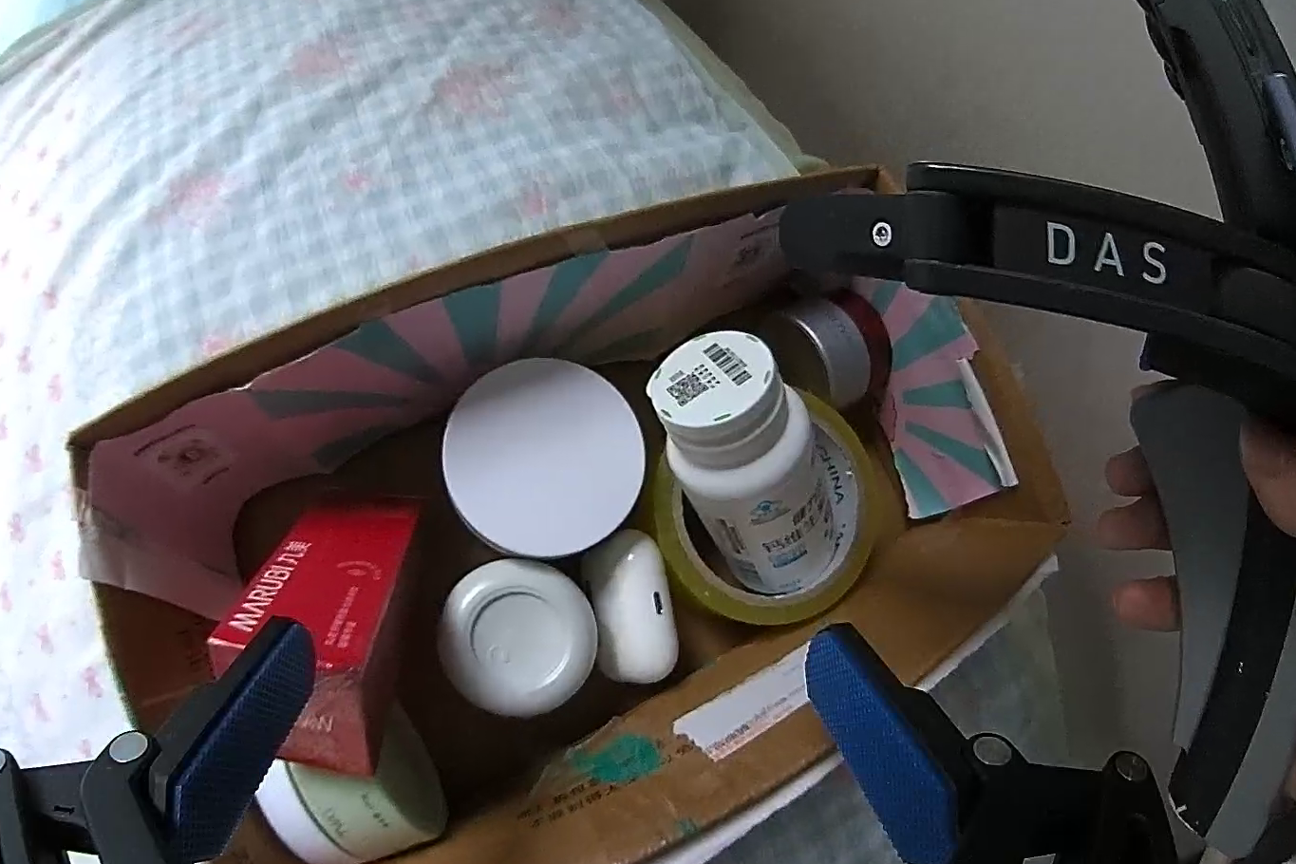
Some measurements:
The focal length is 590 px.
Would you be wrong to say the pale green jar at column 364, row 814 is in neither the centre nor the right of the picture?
no
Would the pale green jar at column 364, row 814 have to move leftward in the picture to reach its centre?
no
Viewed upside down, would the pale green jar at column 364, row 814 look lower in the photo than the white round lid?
no
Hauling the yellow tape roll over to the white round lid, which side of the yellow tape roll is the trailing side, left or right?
right
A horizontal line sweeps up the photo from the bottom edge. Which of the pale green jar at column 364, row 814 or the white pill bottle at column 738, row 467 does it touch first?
the pale green jar
